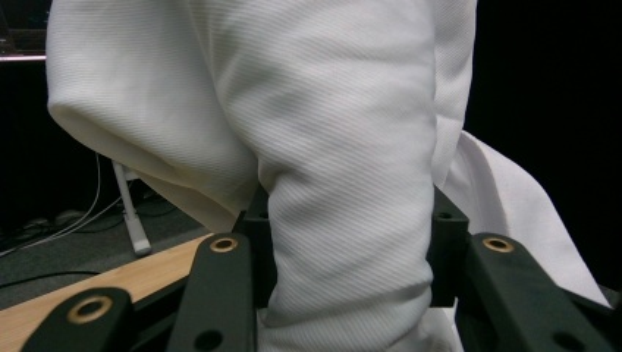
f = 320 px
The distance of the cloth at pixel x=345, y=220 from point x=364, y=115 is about 23 mm.
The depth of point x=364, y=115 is 67 mm.
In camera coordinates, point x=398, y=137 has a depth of 70 mm.
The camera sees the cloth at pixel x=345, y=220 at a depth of 69 mm.
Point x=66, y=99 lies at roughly 84 mm from the camera.
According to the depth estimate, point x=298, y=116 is 68 mm from the camera.
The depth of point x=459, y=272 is 79 mm.
